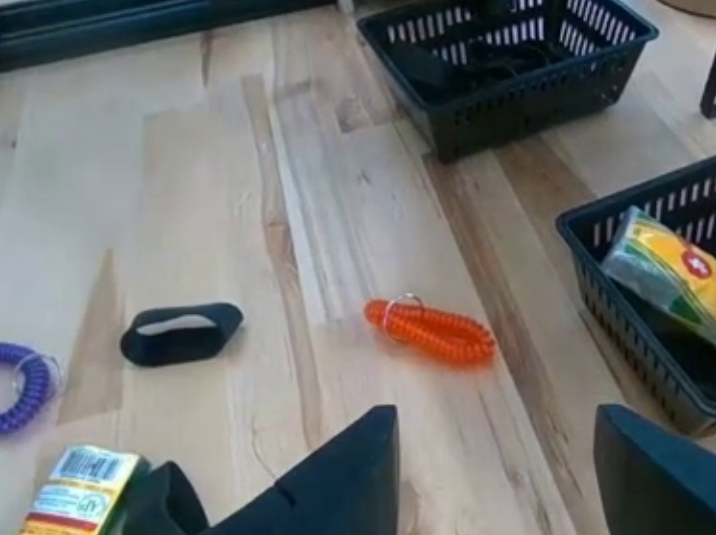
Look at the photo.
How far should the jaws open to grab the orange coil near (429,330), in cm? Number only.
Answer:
2.4
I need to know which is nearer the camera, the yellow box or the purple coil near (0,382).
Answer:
yellow box
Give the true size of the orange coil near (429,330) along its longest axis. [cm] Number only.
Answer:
6.8
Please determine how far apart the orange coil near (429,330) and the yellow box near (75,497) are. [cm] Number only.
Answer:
16.5
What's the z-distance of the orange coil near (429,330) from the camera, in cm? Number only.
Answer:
30.0
